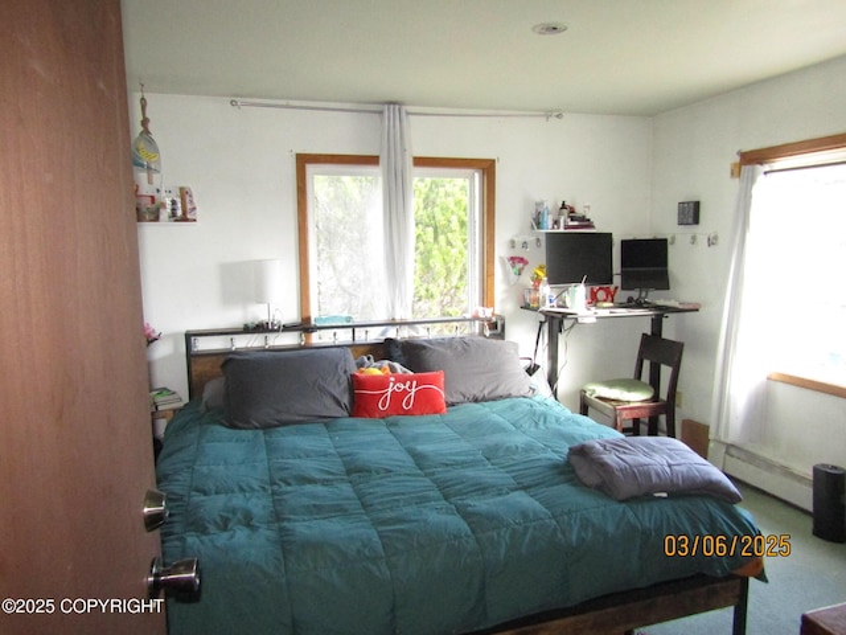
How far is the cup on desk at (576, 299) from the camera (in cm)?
384.4
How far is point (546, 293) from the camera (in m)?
4.023
